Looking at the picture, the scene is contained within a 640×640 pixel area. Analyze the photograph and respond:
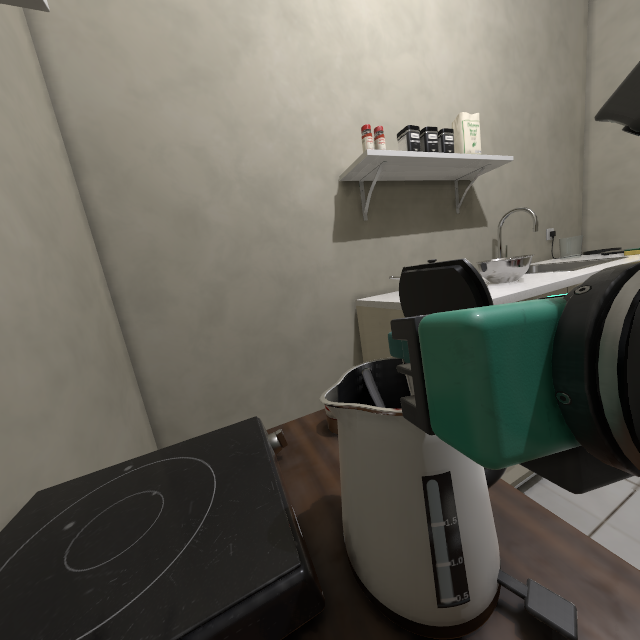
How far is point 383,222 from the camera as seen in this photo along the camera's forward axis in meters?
1.28

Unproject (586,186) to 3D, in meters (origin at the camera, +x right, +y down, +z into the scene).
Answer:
(2.119, -1.062, 1.932)

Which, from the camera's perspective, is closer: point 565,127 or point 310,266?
point 310,266

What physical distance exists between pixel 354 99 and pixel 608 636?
1.61m

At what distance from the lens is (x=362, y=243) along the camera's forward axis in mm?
1250

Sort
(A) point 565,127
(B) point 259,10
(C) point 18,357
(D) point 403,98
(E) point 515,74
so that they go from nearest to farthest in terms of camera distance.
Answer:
(C) point 18,357 < (B) point 259,10 < (D) point 403,98 < (E) point 515,74 < (A) point 565,127

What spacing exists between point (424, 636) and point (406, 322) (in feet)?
0.93

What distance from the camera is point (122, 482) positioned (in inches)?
13.58

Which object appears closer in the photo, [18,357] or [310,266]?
[18,357]

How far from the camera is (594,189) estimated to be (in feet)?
6.22

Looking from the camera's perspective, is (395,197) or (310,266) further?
(395,197)

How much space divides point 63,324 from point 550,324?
0.87 meters

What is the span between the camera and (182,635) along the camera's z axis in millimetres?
179

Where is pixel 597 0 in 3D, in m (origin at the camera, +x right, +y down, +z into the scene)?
(1.942, -2.236, 1.700)

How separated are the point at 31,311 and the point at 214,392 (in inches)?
25.82

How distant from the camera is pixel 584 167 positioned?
1.92m

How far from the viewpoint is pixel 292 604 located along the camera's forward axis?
0.21 metres

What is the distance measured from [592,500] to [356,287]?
131.7 centimetres

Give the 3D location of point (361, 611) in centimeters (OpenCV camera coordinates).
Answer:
(3.8, 26.8, 22.4)

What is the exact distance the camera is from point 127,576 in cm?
22.3

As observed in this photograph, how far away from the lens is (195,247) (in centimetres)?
96.8

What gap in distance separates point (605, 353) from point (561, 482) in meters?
0.06

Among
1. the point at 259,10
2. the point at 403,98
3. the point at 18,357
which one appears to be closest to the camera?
the point at 18,357
